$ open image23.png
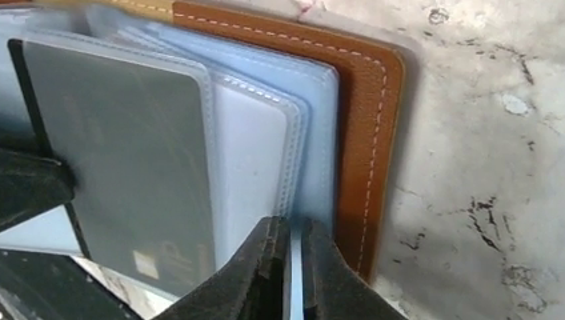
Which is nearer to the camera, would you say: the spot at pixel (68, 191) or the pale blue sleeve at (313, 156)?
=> the pale blue sleeve at (313, 156)
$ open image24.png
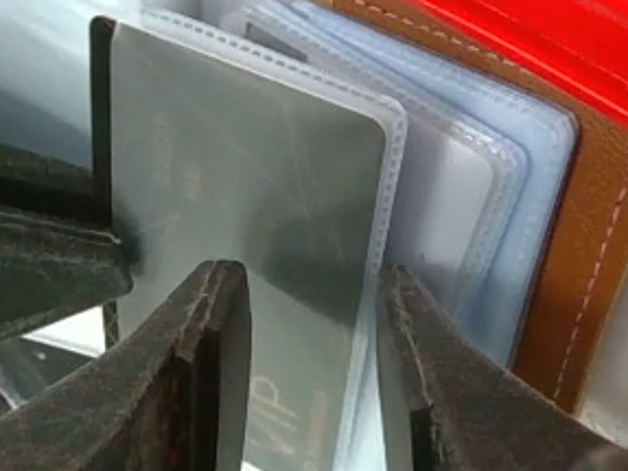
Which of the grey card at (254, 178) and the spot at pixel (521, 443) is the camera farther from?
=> the grey card at (254, 178)
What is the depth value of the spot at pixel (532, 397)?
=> approximately 9.1 cm
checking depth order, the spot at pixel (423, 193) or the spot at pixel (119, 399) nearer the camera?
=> the spot at pixel (119, 399)
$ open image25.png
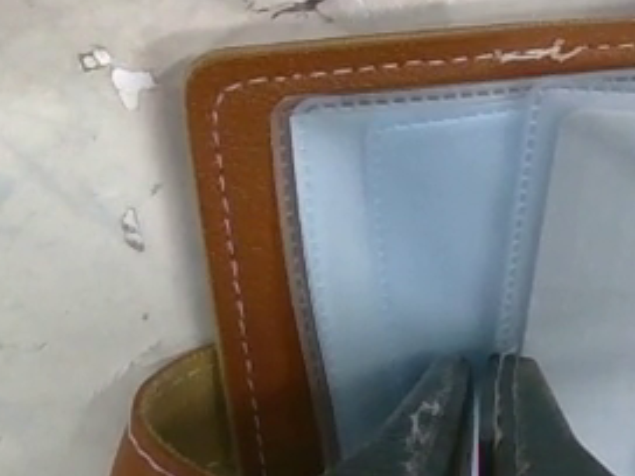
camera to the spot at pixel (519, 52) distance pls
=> approximately 13.1 cm
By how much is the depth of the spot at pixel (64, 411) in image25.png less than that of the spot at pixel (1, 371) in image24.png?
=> 18.6 cm
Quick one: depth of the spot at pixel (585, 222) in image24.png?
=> approximately 13.1 cm
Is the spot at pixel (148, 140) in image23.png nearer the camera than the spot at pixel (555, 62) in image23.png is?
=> nope
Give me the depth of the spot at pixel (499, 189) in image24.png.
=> approximately 13.1 cm
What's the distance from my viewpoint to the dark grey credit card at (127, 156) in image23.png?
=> approximately 16.2 cm
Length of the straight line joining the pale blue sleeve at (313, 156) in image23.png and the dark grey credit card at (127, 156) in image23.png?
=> approximately 5.6 cm
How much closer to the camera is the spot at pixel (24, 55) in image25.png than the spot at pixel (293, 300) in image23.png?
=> 4.9 cm
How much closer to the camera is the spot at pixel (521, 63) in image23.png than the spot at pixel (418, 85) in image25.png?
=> 2.0 cm
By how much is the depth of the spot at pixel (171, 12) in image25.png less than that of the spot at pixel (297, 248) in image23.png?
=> 3.4 cm
